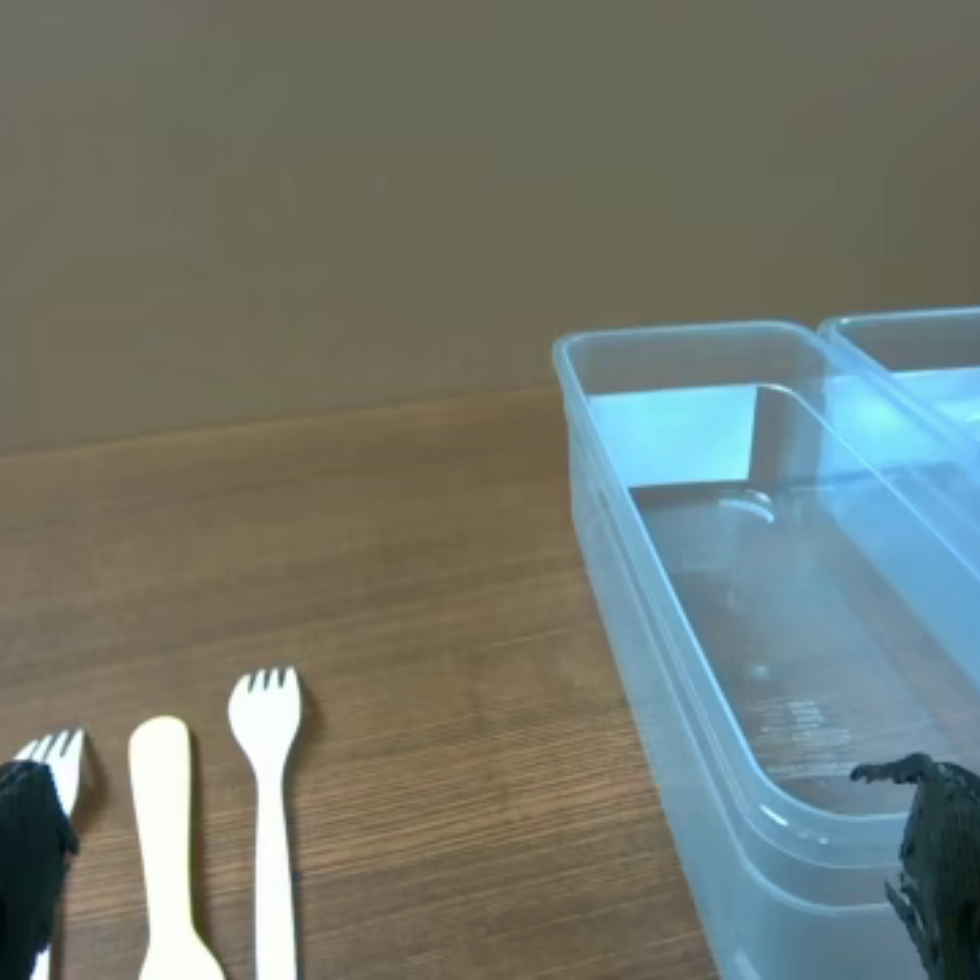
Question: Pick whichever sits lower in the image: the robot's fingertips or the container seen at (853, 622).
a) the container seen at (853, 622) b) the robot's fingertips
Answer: b

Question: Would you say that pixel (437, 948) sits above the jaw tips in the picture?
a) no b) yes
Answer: a

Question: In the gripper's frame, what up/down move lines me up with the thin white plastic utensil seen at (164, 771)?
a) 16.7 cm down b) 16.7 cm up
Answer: a

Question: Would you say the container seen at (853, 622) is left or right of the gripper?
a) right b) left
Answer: a

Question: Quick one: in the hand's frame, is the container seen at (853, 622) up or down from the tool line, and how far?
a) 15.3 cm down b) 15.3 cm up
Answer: a

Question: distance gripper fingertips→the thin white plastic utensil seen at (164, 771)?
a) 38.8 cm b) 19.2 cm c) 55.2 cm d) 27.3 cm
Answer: d

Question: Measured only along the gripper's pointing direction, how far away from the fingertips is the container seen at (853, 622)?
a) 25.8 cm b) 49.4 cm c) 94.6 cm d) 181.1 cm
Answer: a

